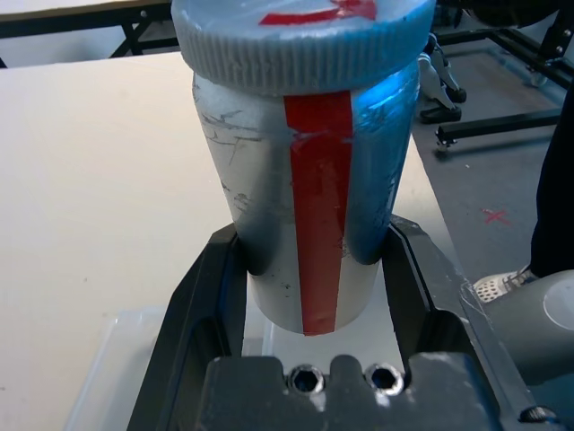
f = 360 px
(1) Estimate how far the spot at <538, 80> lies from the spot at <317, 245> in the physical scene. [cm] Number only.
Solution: 208.2
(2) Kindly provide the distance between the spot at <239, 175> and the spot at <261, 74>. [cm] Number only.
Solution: 2.6
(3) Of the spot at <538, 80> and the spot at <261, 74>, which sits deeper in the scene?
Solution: spot at <538, 80>
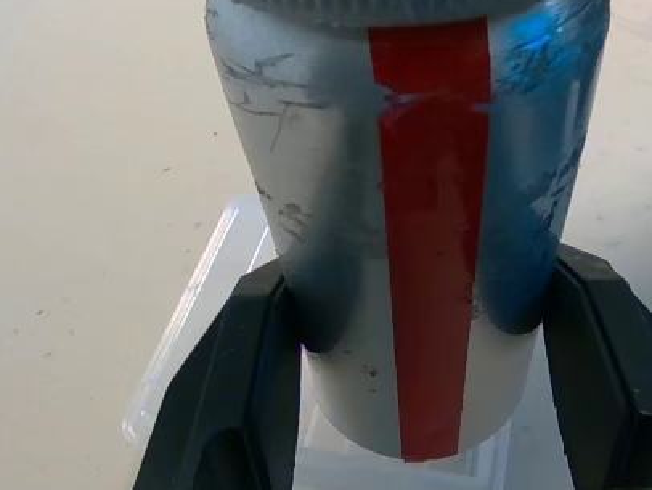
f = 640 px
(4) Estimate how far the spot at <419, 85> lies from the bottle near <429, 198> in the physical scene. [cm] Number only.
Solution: 1.7
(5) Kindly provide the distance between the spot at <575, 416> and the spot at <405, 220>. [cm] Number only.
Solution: 4.8
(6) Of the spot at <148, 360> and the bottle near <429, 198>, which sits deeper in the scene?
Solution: spot at <148, 360>
